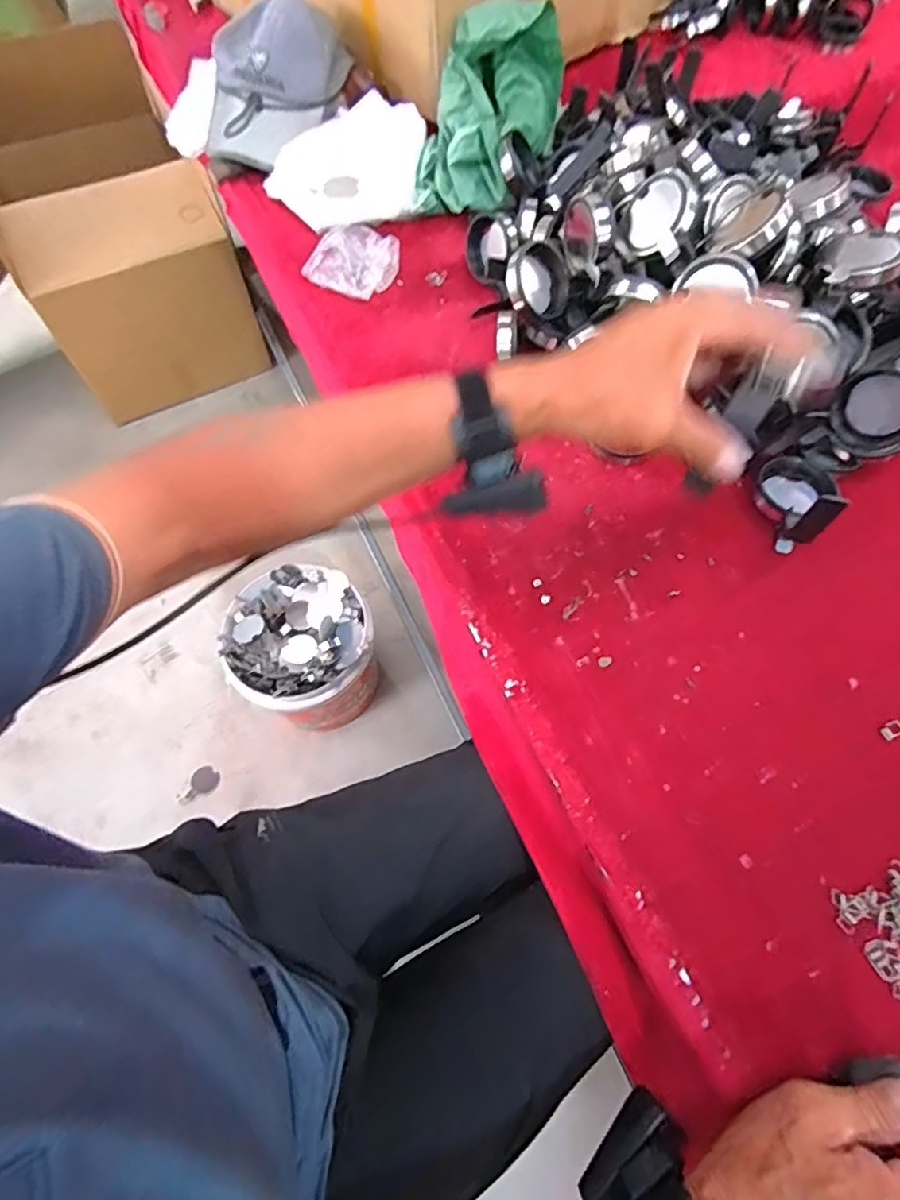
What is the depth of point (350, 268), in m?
0.698
